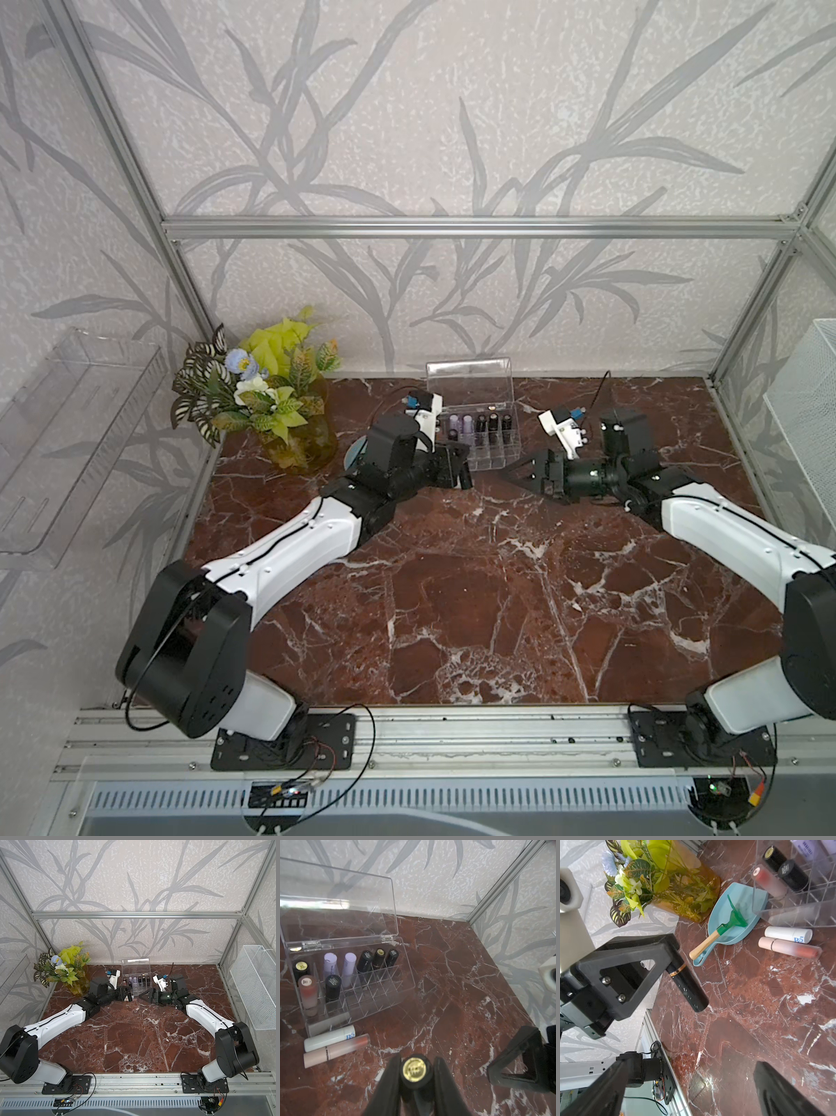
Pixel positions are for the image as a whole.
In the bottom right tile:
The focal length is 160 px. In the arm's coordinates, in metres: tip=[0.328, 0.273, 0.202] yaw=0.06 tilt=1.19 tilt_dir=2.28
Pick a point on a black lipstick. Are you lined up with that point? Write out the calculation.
Black lipstick: at (686, 989)
Going straight down, the gripper lands at: (820, 1056)
Error right in the picture: about -0.034 m
Error up in the picture: about 0.058 m
Picture right, in the arm's axes = (cos(yaw), sin(yaw)) = (cos(0.06), sin(0.06)) = (0.998, 0.060)
Picture up, in the arm's axes = (-sin(yaw), cos(yaw)) = (-0.060, 0.998)
Move = error right * picture right + error up * picture up = -0.034 * (0.998, 0.060) + 0.058 * (-0.060, 0.998) = (-0.037, 0.056) m
Target = tip + move = (0.328, 0.273) + (-0.037, 0.056) = (0.291, 0.329) m
Length of the move = sqrt((-0.037)^2 + 0.056^2) = 0.067 m
Lined up (within 0.02 m)? 0.067 >= 0.02, so no
